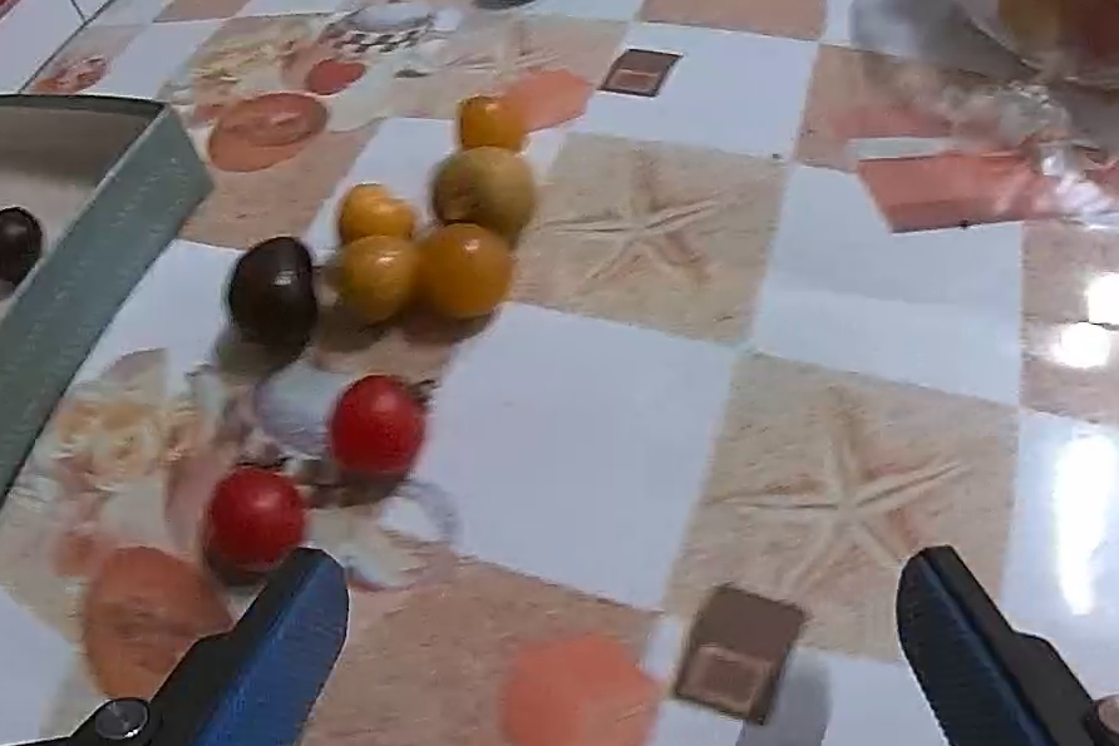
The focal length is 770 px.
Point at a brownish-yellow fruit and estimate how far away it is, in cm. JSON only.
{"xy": [487, 183], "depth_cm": 18.5}
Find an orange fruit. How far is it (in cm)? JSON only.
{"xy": [466, 262], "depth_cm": 17.6}
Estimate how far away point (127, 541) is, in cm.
16.5
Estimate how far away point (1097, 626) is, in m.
0.128
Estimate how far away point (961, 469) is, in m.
0.152
